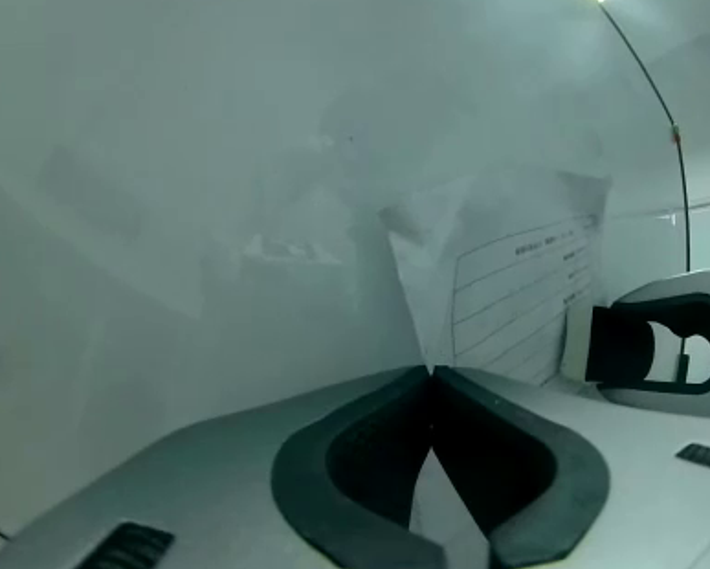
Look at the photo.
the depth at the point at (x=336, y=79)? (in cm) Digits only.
11.4
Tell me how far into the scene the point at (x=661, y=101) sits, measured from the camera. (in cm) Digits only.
29.9
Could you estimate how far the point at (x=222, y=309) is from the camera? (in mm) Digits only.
110
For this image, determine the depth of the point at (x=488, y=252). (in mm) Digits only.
137
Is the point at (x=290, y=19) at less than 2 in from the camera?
No.
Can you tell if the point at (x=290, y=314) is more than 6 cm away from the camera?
Yes.
